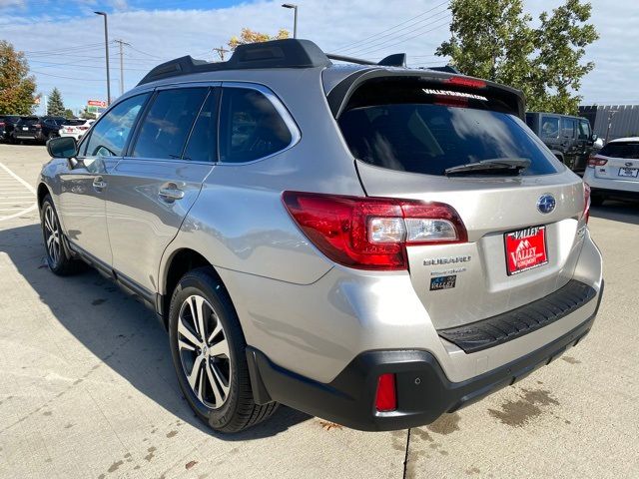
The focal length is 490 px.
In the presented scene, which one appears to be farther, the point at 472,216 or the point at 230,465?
the point at 230,465

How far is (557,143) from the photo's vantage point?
43.7 feet

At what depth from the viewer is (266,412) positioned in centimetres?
230

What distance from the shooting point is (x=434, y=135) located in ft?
6.95

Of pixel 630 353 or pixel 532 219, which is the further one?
pixel 630 353

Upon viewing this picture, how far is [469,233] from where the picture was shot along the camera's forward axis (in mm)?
1859

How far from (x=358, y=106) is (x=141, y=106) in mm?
1924

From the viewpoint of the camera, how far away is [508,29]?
17531 millimetres

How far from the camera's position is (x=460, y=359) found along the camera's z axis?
1809 mm

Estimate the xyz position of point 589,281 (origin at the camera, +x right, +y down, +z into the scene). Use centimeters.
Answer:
(141, 22, 257)

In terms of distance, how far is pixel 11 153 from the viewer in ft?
70.0

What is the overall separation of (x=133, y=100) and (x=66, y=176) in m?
1.10

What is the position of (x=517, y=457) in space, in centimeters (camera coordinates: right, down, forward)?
(93, 102, 230)

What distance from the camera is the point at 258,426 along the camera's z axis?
251 centimetres

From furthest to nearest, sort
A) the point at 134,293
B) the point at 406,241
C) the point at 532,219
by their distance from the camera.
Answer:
1. the point at 134,293
2. the point at 532,219
3. the point at 406,241

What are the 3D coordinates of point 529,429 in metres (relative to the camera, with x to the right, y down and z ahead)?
(1.08, 0.97, 2.52)

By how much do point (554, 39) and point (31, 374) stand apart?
19.9 m

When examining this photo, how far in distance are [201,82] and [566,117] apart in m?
13.5

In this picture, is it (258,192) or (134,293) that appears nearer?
(258,192)

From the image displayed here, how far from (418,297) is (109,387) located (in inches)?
79.1

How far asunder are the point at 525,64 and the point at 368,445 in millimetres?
18313

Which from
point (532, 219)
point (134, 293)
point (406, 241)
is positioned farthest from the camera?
point (134, 293)

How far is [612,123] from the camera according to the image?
26.8 metres
